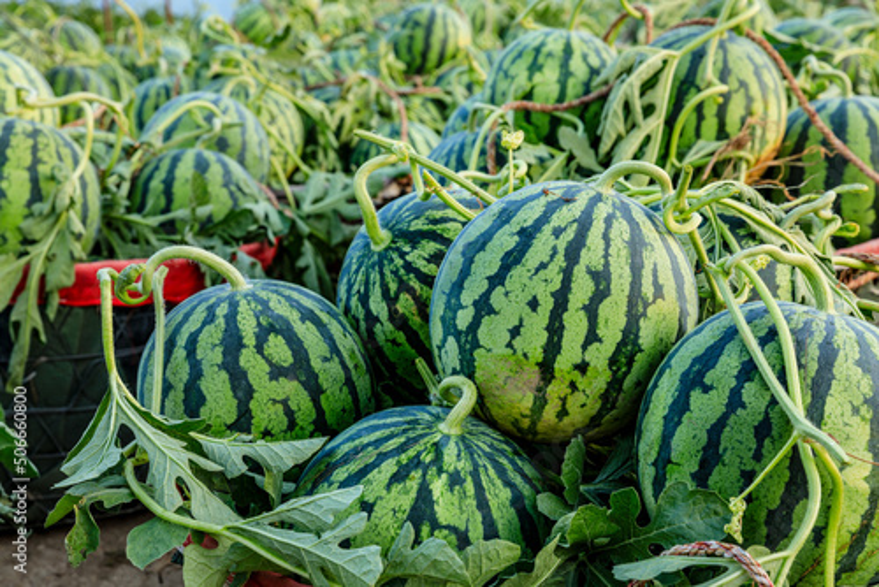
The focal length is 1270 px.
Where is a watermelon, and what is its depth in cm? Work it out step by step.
Position in the image: (561, 310)
Edges: (480, 405), (649, 211)
Size in pixels = √((649 − 480)² + (405 − 211)²) = 257 px
True size ≈ 21.6 cm
Distance = focal length × true size ÷ size in pixels = 1270 × 21.6 ÷ 257 = 106.7 cm
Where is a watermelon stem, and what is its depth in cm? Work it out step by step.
Position in the image: (368, 201)
Edges: (371, 159), (373, 250)
Size in pixels = √((373 − 371)² + (250 − 159)²) = 91 px
True size ≈ 9.2 cm
Distance = focal length × true size ÷ size in pixels = 1270 × 9.2 ÷ 91 = 128.4 cm
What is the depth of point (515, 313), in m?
1.061
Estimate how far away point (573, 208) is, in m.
1.082
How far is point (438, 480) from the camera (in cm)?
104.2
